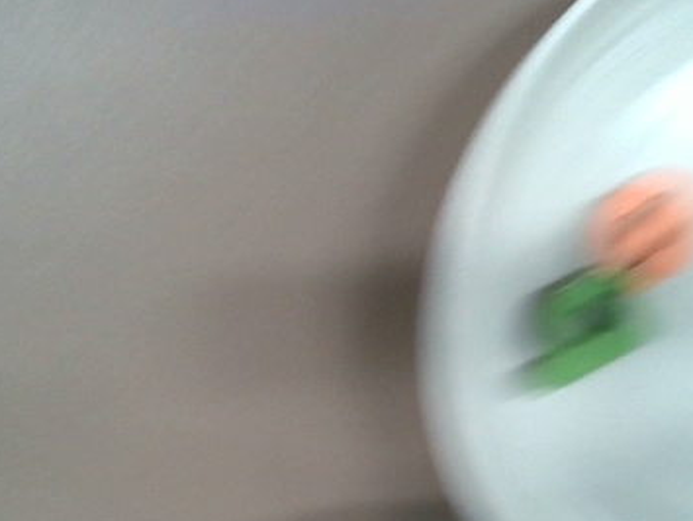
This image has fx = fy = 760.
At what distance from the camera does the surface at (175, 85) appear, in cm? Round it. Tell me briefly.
Measured from the camera, the surface at (175, 85) is 19 centimeters away.
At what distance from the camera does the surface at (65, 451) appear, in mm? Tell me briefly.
The camera sees the surface at (65, 451) at a depth of 200 millimeters.
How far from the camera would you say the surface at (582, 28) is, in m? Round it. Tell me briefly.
The surface at (582, 28) has a depth from the camera of 0.18 meters.
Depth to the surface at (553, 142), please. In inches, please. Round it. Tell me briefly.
The surface at (553, 142) appears at a camera distance of 7 inches.
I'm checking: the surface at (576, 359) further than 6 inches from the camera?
Yes
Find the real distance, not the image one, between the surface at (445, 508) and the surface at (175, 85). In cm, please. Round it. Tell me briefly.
The straight-line distance between the surface at (445, 508) and the surface at (175, 85) is 13 centimeters.
